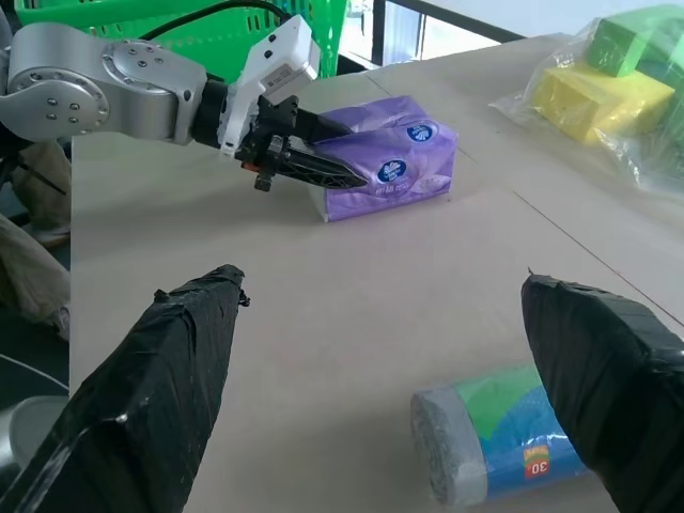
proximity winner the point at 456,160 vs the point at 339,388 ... the point at 339,388
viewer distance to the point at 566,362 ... 8.0 centimeters
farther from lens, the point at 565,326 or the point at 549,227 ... the point at 549,227
